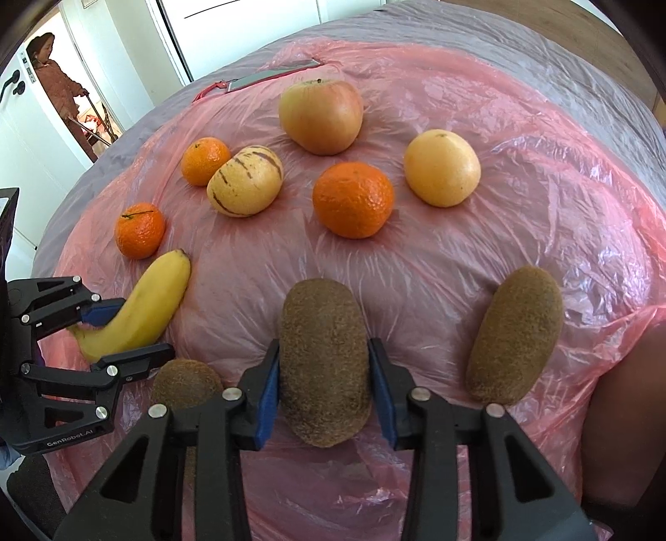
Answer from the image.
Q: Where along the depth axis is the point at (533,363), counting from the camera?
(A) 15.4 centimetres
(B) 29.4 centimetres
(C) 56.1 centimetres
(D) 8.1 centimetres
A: (D)
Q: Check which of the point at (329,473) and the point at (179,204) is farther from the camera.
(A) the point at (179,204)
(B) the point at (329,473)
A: (A)
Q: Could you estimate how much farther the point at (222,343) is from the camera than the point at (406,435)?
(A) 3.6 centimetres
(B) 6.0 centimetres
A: (B)
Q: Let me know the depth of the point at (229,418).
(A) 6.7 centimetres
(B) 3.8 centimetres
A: (A)
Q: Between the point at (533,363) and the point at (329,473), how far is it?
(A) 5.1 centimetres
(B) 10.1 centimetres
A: (B)
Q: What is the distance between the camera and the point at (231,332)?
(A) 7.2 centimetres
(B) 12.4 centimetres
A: (B)
